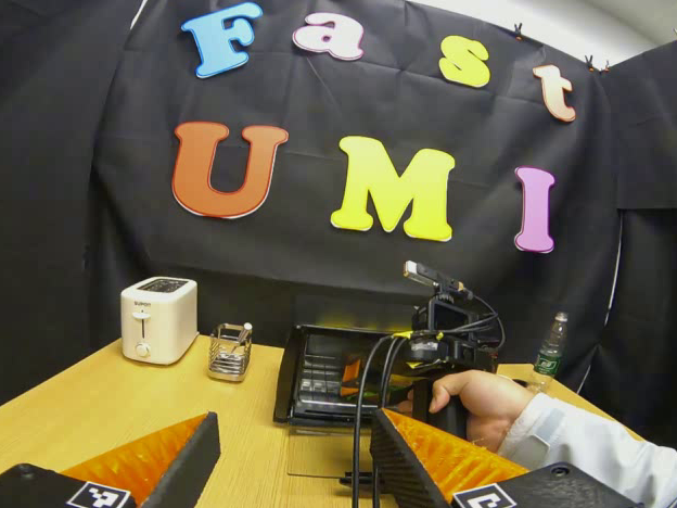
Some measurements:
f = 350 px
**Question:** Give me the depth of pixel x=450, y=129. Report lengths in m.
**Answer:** Approx. 0.970 m

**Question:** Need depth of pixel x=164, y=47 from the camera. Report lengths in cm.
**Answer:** Approx. 83.5 cm

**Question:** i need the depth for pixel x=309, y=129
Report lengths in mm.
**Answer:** Approx. 926 mm

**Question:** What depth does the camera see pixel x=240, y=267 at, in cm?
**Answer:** Approx. 89.2 cm

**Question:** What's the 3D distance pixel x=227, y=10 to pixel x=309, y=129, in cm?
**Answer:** Approx. 64.0 cm

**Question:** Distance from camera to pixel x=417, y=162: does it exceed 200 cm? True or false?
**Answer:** False

